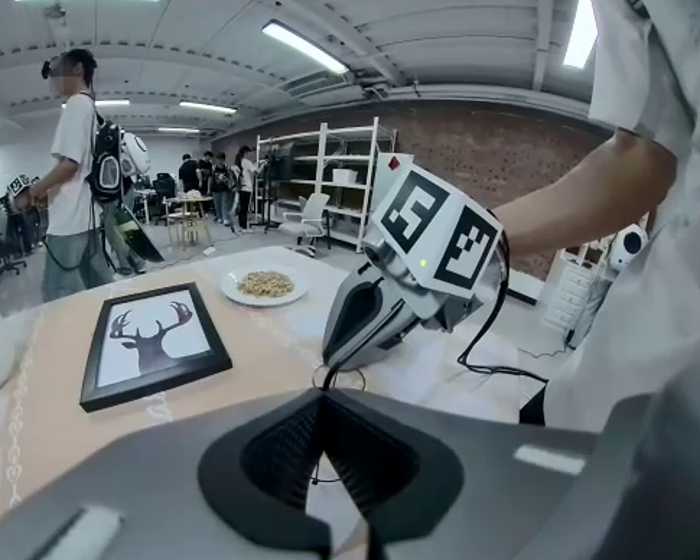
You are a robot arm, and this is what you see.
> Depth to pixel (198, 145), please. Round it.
4.8 m
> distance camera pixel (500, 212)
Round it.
0.2 m
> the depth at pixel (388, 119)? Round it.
3.2 m
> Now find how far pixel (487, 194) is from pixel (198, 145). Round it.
7.1 m
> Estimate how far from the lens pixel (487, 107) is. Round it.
2.4 m
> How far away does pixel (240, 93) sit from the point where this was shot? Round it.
3.2 m
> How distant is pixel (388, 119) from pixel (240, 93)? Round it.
3.0 m
